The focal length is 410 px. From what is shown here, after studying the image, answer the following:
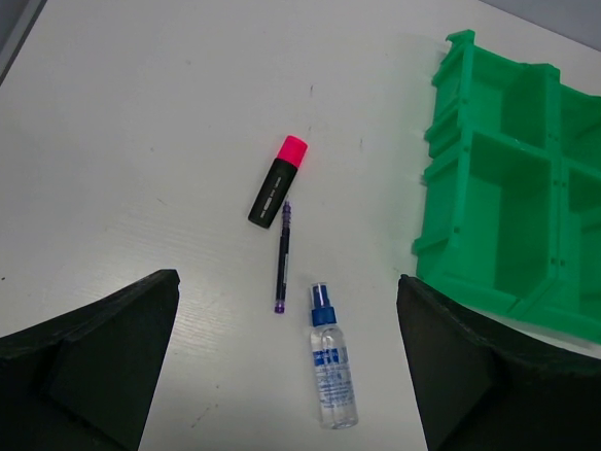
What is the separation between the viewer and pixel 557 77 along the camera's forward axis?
19.18 inches

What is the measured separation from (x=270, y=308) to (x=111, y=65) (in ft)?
0.989

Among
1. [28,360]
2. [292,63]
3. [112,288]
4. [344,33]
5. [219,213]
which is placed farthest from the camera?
[344,33]

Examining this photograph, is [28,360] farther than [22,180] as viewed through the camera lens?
No

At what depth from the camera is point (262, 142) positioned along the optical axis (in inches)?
17.41

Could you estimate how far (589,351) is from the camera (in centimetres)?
47.0

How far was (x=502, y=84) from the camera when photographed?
55.3cm

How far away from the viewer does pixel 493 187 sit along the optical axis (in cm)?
49.8

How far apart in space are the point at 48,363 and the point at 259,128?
1.296ft

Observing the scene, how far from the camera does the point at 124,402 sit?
106 millimetres

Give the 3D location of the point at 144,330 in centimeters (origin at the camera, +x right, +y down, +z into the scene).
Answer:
(-4.6, 3.1, 11.9)

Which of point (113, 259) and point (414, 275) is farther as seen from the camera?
point (414, 275)

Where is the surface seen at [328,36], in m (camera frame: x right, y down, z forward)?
(0.036, -0.237, 0.512)

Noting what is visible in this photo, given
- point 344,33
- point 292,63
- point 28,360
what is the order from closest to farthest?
point 28,360 → point 292,63 → point 344,33

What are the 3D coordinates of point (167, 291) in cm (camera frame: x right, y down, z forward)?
(-4.6, 2.3, 13.9)

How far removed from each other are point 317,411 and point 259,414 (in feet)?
0.179

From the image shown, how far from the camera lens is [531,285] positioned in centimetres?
40.7

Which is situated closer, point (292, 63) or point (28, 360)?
point (28, 360)

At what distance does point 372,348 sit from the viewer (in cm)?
40.3

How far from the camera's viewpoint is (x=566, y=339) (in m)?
0.465

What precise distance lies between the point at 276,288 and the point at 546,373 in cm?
34.6

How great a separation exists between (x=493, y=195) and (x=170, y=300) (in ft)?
1.508

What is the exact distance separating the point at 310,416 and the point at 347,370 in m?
0.055
